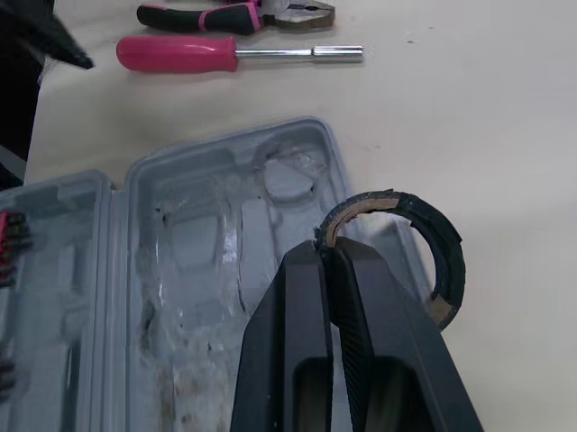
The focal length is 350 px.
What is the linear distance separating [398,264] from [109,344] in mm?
137

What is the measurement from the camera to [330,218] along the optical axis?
96 millimetres

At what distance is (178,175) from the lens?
213 millimetres

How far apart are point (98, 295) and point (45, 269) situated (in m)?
0.06

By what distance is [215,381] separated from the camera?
0.16m

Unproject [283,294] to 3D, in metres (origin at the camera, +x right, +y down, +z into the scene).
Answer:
(-0.001, 0.016, 0.070)

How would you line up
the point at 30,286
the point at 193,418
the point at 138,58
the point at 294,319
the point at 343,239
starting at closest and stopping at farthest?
the point at 294,319
the point at 343,239
the point at 193,418
the point at 30,286
the point at 138,58

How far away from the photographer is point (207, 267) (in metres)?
0.19

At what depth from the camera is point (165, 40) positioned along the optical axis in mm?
249

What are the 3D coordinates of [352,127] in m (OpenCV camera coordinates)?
(0.038, -0.055, 0.219)

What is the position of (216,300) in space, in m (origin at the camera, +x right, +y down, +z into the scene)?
(-0.037, 0.043, 0.178)

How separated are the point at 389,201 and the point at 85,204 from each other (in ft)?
0.62

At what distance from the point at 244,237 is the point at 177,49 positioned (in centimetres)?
15.1

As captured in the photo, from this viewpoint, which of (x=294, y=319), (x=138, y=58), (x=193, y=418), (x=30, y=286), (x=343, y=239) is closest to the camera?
(x=294, y=319)

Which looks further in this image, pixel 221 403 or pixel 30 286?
pixel 30 286

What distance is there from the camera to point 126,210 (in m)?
0.19

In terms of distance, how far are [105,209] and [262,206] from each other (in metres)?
0.09

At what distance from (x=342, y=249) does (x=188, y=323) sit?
0.12 m

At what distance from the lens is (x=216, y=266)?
18.6cm

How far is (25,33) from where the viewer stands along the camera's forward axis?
0.14m

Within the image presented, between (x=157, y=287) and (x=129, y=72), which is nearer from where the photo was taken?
(x=157, y=287)

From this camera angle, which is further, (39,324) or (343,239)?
(39,324)

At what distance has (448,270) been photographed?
95mm
